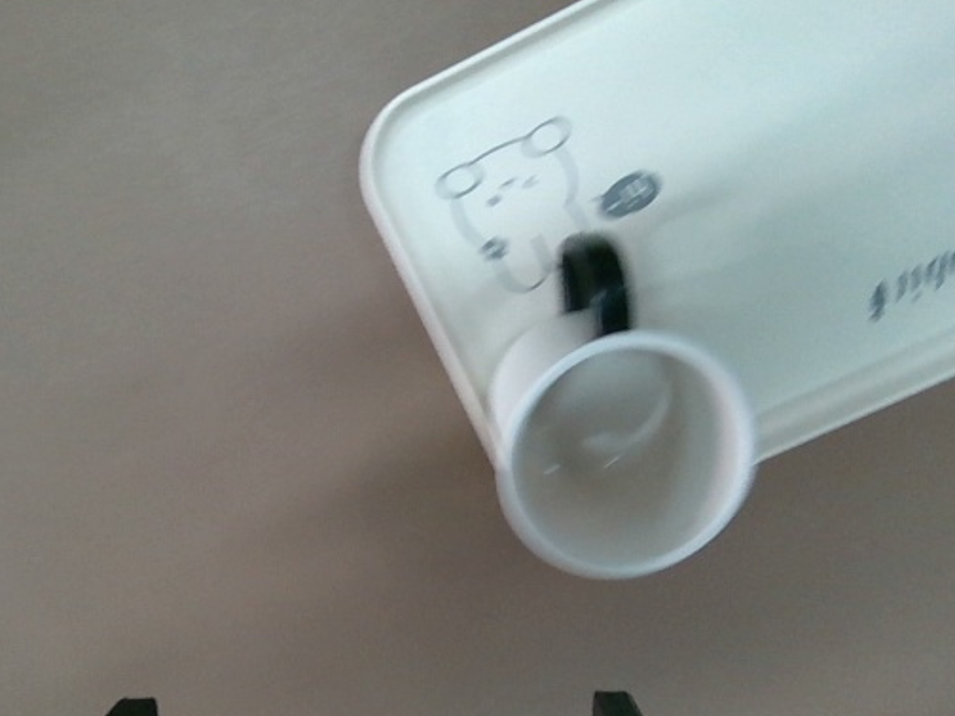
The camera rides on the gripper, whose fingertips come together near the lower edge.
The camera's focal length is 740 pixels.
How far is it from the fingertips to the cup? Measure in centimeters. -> 23
